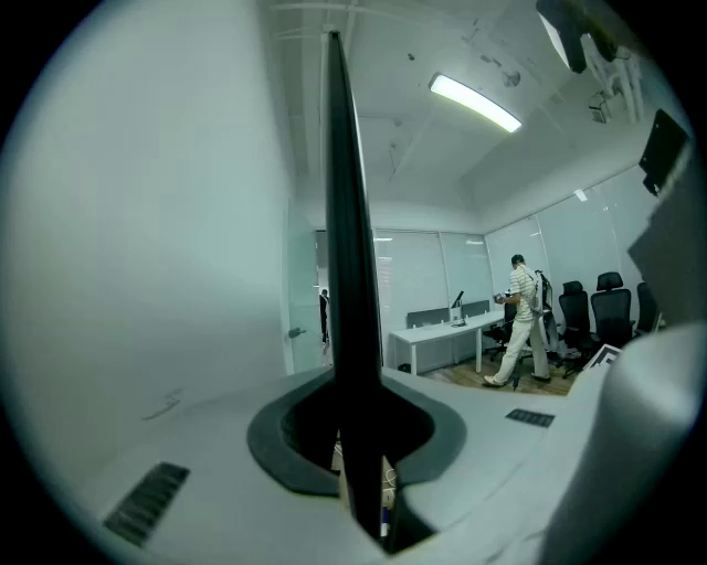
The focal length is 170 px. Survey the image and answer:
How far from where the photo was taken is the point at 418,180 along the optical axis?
2.62 meters

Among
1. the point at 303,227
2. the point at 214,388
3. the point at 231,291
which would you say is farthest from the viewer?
the point at 303,227

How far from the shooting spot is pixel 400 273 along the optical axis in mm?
2421

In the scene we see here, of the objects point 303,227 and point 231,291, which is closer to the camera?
point 231,291

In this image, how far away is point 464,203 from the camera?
2738mm

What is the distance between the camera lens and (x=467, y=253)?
263.9 centimetres

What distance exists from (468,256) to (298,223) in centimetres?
285.7

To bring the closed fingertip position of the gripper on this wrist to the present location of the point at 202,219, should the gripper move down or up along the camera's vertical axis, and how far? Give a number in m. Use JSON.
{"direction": "up", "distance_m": 0.263}

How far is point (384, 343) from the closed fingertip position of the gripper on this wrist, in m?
2.39

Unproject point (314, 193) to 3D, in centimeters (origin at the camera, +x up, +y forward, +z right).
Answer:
(132.5, 230.5, -56.9)

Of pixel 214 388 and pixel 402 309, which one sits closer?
pixel 214 388

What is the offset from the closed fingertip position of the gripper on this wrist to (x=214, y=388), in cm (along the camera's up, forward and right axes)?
(-31.1, 29.8, -47.1)

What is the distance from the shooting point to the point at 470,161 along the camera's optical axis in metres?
2.25

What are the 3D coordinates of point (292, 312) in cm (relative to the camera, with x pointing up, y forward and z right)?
(-29.7, 150.6, -56.5)

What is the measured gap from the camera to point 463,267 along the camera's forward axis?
2.59m

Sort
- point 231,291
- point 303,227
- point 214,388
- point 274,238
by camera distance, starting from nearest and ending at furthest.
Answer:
point 214,388, point 231,291, point 274,238, point 303,227

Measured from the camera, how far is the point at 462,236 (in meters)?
2.65

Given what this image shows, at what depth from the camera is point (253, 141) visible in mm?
718

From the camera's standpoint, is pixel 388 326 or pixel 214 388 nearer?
pixel 214 388

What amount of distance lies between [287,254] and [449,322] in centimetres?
249.4

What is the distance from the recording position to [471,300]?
2.55 m

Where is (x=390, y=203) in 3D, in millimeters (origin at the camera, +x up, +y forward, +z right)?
(1247, 2482, 612)

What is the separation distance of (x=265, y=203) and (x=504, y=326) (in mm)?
3298

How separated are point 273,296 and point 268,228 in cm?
49.4

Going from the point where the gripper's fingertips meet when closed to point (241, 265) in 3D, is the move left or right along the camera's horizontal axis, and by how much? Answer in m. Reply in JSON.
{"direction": "left", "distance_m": 0.540}

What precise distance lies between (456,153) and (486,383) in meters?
3.50

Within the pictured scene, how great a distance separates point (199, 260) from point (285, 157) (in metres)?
1.67
